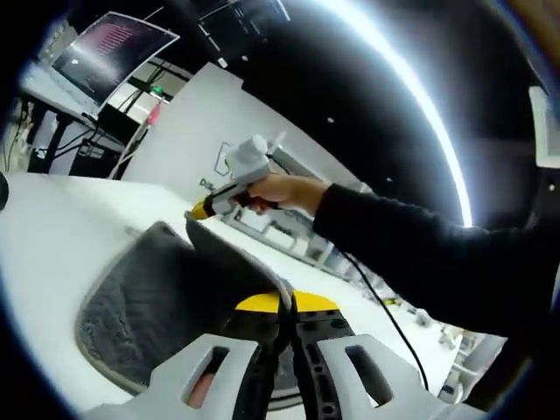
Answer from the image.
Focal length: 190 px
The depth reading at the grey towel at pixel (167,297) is 0.16 meters.
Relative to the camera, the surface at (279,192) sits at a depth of 0.31 meters.
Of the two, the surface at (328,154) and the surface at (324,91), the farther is the surface at (328,154).
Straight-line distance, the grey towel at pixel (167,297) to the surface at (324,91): 2.69 meters.
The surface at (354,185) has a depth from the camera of 3.13 meters.
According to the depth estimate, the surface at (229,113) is 2.53 meters from the camera.
